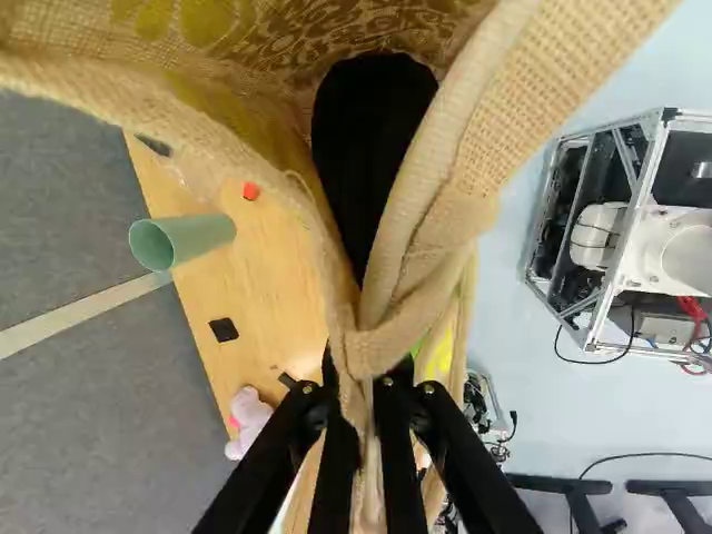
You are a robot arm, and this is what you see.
- Could you figure out which of the green cup at (180, 238) and the surface at (336, 491) is farther away?
- The green cup at (180, 238).
- Could you figure out which of the surface at (622, 81) and the surface at (213, 318) is farther away?
- The surface at (622, 81).
- Could you figure out which of the surface at (187, 392) and the surface at (361, 402) is farther away?
- The surface at (187, 392).
- Could you figure out which of the surface at (174, 416) and the surface at (110, 152) is farther away?
- The surface at (174, 416).
- Say how far the surface at (110, 152) is from the green cup at (180, 238). In cm, please.
- 34 centimetres.
- Work out how far the surface at (622, 81) is from the surface at (213, 318). In cm, please.
- 151 centimetres.
